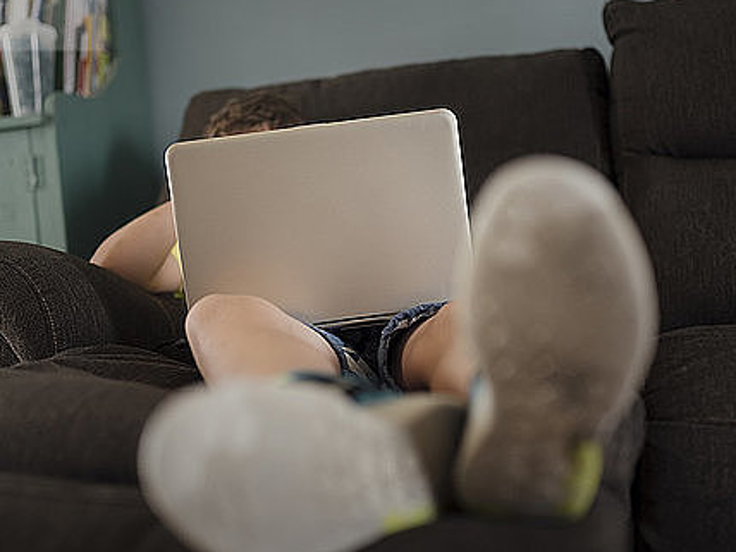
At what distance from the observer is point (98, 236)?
2354 millimetres

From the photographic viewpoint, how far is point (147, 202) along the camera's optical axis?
8.39 feet

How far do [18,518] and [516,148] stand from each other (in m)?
1.30

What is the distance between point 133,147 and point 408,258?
4.89 feet

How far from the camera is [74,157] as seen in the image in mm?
2275

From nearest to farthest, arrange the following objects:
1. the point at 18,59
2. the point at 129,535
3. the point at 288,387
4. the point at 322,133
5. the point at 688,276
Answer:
the point at 288,387
the point at 129,535
the point at 322,133
the point at 688,276
the point at 18,59

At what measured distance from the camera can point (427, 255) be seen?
1.21 m

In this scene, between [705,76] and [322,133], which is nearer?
[322,133]

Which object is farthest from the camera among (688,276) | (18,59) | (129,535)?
(18,59)

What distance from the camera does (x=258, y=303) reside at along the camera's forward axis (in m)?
1.10

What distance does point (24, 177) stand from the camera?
222cm

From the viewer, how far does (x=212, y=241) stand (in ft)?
4.00

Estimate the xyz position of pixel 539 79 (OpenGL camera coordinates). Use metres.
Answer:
(0.30, 0.35, -1.92)

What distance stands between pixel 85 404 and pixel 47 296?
527 mm

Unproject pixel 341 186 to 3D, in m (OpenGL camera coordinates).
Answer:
(-0.03, 0.10, -1.19)

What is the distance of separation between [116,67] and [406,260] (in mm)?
1512

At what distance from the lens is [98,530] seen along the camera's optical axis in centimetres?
69

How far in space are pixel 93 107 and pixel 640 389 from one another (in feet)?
5.19

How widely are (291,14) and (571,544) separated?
208 centimetres

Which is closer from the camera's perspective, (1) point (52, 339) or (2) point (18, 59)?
(1) point (52, 339)

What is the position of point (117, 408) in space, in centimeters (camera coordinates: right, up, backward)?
(-19, -10, -83)

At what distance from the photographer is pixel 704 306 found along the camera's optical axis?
61.7 inches

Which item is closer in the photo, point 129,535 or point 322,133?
point 129,535
